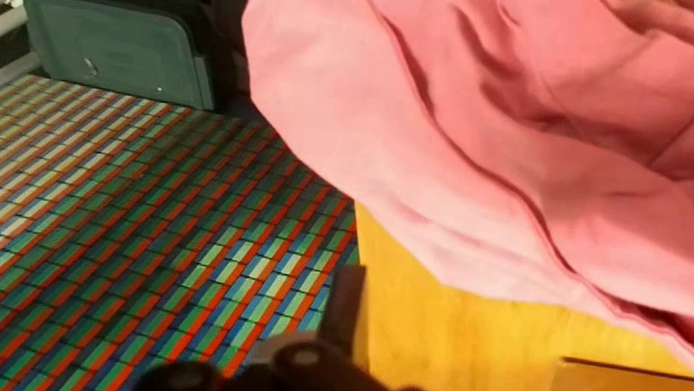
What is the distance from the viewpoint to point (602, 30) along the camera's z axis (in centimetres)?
16.8

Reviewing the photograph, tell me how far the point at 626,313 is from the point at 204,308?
808 millimetres

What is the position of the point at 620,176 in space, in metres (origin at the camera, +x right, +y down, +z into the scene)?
(0.079, -0.006, 0.189)

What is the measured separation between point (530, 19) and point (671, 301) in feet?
0.307

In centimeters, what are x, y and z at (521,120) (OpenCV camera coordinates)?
(5.2, -2.3, 19.9)

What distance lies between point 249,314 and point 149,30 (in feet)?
2.185

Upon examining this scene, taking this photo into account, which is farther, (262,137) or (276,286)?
(262,137)

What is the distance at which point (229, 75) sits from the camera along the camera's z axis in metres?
1.401

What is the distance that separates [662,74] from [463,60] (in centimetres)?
5.7

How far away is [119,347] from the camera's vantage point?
3.025ft

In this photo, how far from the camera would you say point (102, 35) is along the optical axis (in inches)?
55.36

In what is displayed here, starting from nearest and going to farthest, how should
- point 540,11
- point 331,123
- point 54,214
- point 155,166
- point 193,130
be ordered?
point 540,11 < point 331,123 < point 54,214 < point 155,166 < point 193,130

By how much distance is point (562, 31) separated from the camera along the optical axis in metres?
0.174

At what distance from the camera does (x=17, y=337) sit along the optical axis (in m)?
0.952

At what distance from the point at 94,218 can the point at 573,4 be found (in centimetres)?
107.7

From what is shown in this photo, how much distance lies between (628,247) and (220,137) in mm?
1152

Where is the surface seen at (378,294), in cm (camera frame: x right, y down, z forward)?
(1.7, 5.1, 34.9)

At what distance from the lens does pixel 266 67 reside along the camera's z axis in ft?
0.925

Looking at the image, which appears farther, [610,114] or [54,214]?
[54,214]

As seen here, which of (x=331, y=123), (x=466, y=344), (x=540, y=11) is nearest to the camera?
(x=540, y=11)

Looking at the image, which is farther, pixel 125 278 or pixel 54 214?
pixel 54 214

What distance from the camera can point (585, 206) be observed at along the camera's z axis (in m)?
0.195

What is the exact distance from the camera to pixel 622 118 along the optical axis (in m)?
0.188
